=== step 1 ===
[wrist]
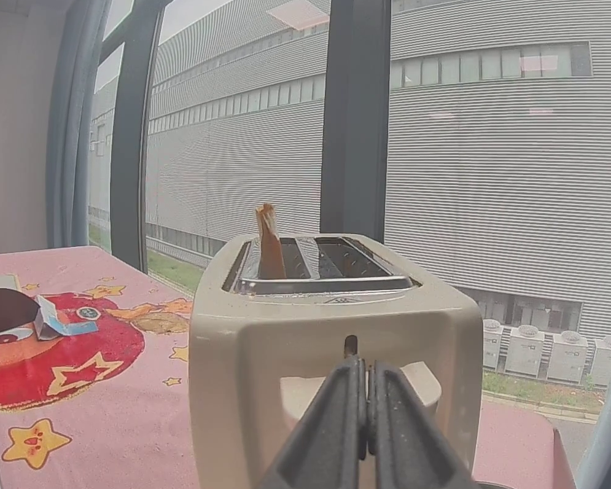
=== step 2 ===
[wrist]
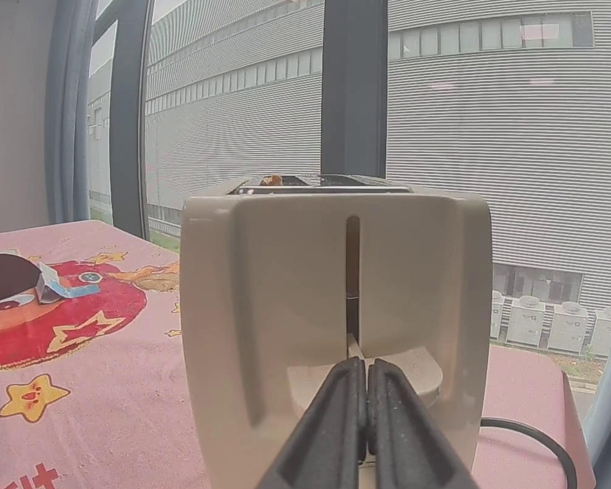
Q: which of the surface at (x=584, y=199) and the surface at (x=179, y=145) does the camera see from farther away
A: surface at (x=179, y=145)
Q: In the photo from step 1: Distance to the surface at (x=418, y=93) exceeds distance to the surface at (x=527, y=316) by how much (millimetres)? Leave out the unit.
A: 81
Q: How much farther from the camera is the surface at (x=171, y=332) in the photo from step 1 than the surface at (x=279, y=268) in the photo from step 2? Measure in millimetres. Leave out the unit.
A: 345
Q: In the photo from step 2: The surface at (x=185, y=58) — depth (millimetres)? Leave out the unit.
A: 1140
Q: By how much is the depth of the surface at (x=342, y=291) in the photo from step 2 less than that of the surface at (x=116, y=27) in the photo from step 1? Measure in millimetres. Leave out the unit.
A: 1691
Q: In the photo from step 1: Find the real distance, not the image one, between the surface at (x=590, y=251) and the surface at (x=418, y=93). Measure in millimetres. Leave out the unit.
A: 460
